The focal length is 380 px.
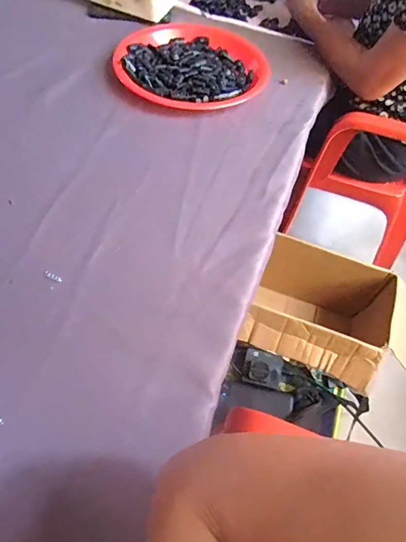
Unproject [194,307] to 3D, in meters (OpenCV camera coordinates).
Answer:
(-0.009, 0.041, 0.430)

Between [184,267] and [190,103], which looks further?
[190,103]

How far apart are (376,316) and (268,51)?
2.067 ft

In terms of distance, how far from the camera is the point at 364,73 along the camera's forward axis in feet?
2.317

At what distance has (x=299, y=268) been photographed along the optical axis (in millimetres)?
960

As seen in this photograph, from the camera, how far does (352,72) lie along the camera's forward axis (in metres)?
0.715

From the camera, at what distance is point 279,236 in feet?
3.069

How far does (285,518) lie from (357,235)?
109.5 centimetres

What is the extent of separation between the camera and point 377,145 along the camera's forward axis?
773mm

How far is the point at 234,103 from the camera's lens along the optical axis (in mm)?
618

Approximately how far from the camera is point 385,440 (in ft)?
3.563

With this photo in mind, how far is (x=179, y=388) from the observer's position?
377 millimetres

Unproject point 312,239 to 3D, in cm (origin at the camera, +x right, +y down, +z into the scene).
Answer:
(35.2, -10.1, 123.6)

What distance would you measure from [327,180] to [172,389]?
68.2cm

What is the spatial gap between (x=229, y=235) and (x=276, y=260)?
50.7 cm

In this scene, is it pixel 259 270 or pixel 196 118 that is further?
pixel 196 118

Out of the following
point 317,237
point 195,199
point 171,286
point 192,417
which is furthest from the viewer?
point 317,237

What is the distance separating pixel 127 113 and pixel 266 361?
1.779ft

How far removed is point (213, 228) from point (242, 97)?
0.908 feet

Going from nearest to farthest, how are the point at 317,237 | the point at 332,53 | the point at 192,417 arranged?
the point at 192,417
the point at 332,53
the point at 317,237

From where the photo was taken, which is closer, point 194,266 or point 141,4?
point 194,266

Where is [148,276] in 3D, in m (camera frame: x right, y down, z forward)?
(-0.063, 0.007, 0.448)

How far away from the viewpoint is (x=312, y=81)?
2.246ft
